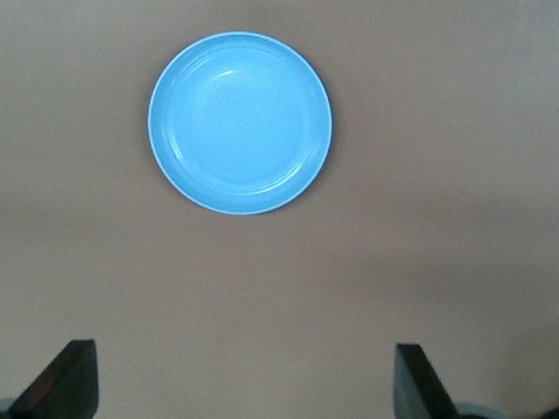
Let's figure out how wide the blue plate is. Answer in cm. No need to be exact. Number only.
20

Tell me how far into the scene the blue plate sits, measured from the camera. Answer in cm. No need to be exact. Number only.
56

